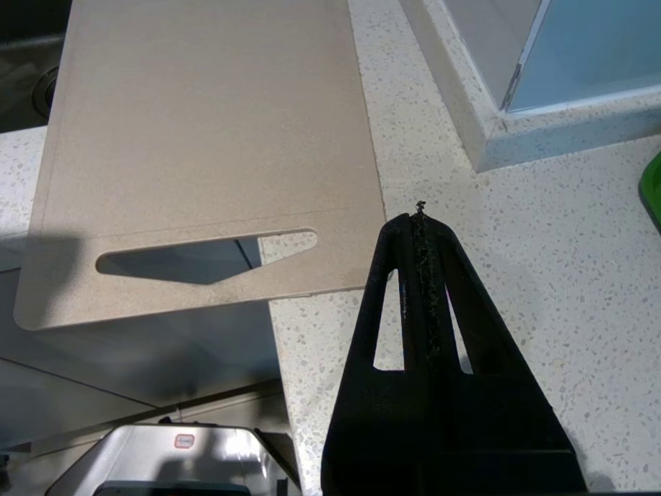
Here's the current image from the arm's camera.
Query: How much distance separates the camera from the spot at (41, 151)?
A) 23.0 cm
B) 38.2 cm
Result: B)
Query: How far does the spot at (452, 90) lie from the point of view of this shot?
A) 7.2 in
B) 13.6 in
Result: B)
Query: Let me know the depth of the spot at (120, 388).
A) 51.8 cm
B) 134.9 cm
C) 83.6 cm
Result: C)
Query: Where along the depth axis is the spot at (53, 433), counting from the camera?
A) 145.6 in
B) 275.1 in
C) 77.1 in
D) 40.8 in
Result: D)
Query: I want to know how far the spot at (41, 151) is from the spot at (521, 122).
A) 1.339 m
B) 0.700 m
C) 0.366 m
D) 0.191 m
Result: C)
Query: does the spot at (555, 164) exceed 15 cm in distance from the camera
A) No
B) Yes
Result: B)
